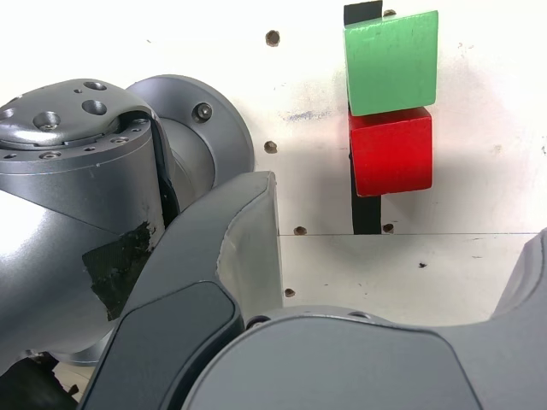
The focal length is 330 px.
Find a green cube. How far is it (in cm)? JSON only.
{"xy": [390, 50], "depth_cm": 15.0}
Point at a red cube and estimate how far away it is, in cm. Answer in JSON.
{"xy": [391, 143], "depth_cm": 17.1}
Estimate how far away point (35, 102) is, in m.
0.119
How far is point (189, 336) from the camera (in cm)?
6.4
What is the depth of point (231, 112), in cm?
21.1
